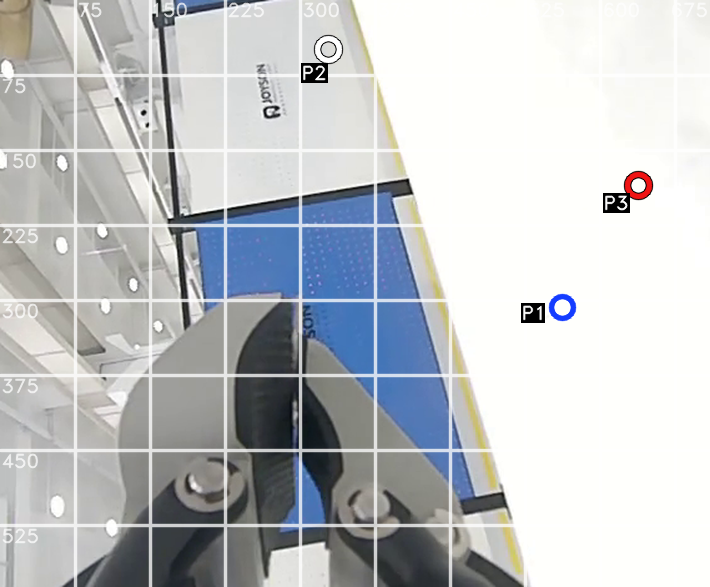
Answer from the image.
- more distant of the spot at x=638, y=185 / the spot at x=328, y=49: the spot at x=328, y=49
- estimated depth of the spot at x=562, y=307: 13 inches
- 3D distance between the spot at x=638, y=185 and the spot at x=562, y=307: 4 inches
